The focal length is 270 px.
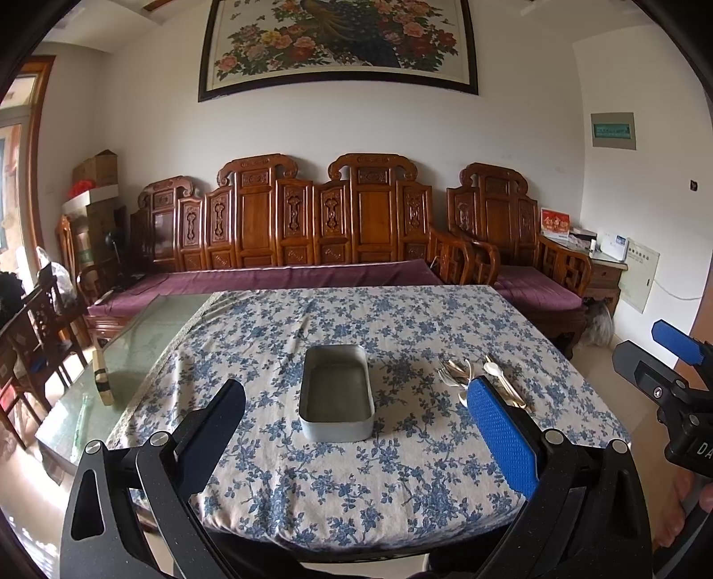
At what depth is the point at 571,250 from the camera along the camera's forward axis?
1.229m

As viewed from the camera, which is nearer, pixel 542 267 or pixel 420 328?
pixel 420 328

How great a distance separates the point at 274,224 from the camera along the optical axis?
151.7 cm

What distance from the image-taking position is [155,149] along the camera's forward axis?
131.2 centimetres

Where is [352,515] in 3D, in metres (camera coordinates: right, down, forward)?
(-0.005, 0.287, 0.290)

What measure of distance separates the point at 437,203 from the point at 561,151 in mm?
1182

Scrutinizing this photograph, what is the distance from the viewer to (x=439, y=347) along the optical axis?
64.7 centimetres

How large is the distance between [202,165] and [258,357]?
59.60 inches

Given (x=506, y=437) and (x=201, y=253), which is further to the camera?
(x=201, y=253)

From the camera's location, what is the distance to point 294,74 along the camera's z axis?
119.4cm

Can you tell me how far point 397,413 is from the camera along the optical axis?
46.5 cm

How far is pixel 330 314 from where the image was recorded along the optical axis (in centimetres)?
80.1

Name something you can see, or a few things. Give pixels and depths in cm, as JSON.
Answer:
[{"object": "tin", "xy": [337, 403], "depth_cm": 48.9}, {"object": "utensils", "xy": [463, 374], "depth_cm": 55.1}, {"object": "floral cloth", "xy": [356, 480], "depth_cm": 34.2}]

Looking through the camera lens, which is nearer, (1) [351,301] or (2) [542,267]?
(1) [351,301]

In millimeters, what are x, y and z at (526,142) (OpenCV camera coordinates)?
(1187, -1119, 1387)

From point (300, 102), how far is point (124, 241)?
150.8cm

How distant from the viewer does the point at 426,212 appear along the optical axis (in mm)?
1529

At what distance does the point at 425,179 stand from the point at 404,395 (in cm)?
142.4
